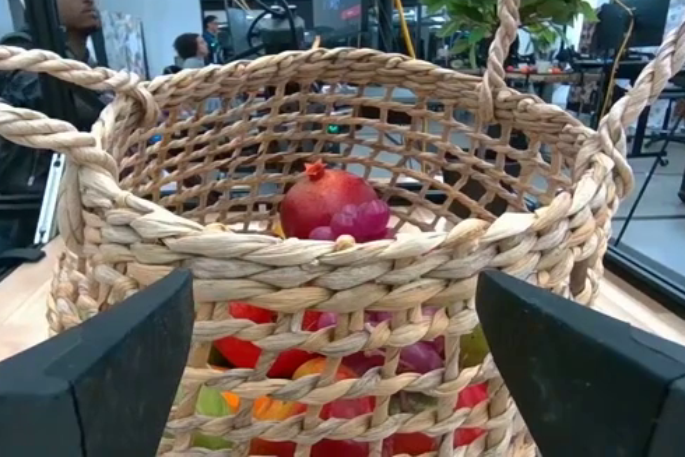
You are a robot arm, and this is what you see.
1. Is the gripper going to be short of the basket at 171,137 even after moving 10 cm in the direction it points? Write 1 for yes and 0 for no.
1
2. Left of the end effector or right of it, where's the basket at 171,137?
left
